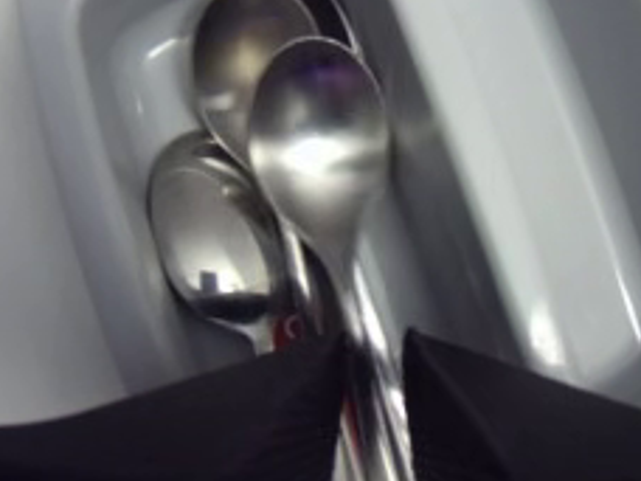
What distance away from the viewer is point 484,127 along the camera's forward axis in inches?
4.22

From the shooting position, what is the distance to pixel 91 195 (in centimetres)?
10.7

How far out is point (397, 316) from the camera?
13.3 centimetres

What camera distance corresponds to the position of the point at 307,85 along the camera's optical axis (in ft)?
0.352

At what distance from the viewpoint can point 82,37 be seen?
0.109 meters

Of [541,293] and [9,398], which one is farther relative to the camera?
[9,398]

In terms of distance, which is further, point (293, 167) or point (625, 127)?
point (625, 127)

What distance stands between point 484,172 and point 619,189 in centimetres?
5.0

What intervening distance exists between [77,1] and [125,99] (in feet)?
0.087

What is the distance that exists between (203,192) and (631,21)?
0.092 m

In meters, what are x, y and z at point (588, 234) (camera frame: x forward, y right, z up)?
(0.140, 0.062, 0.001)

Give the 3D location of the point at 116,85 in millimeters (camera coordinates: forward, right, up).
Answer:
(126, -43, 31)

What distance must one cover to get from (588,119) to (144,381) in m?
0.111

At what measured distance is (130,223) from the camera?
109 mm

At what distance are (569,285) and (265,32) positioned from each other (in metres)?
0.087

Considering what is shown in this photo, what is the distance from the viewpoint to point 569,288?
0.138m

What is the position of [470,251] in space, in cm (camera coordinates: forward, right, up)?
(11.3, 2.7, -0.2)

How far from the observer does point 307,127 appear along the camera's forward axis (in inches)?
4.21

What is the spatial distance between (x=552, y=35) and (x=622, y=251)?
0.054 m

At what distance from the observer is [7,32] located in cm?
13.7

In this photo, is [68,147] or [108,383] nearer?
[68,147]
